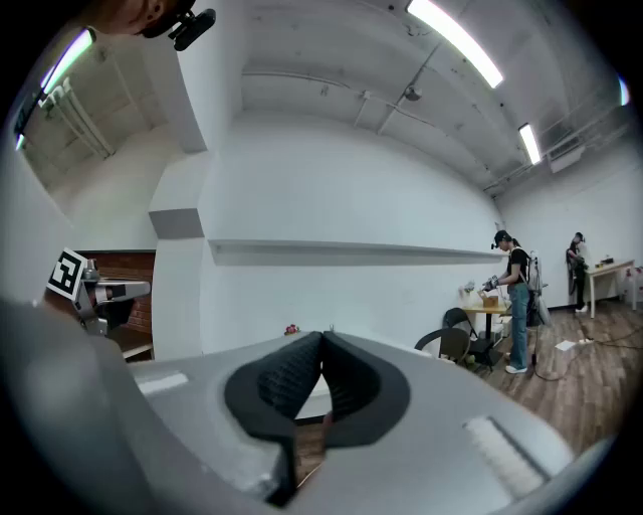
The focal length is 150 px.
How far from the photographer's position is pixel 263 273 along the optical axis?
3.602 ft

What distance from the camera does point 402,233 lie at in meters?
1.301

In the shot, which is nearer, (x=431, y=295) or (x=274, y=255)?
(x=274, y=255)

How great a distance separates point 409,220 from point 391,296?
761mm

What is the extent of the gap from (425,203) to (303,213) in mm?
1432

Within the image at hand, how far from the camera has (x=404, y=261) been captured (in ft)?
4.728

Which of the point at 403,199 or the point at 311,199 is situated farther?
the point at 403,199

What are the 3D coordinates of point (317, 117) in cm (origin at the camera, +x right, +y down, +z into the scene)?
(-6.0, -169.4, 146.9)

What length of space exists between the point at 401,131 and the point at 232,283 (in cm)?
272.5

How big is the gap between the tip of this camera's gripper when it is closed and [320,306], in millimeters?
1090

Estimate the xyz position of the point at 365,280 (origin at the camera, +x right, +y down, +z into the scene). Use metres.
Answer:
(0.368, 0.210, 1.285)

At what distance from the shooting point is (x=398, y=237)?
1277mm

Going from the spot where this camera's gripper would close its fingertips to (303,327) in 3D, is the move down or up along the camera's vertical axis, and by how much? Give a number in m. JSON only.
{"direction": "down", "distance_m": 0.485}

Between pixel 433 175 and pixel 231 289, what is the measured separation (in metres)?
2.794

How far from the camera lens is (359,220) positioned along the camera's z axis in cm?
121.2

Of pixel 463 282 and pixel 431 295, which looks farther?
pixel 463 282

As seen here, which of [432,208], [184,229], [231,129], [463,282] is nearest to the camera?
[184,229]

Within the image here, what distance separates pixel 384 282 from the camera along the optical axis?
4.355ft

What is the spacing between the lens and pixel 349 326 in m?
1.160

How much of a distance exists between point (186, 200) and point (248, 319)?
0.908 metres

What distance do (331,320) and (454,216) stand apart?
2.100 metres

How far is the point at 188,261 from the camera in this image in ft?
2.615

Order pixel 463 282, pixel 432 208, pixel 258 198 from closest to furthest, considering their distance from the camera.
pixel 258 198 → pixel 432 208 → pixel 463 282

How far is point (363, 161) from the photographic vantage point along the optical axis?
1.423 meters

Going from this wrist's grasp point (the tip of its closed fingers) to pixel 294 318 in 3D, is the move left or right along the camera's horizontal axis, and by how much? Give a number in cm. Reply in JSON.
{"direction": "left", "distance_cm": 20.3}

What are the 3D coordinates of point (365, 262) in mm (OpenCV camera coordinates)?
(377, 54, 1323)

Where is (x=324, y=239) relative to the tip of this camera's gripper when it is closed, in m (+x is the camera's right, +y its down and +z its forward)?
(0.015, -0.170, 0.988)
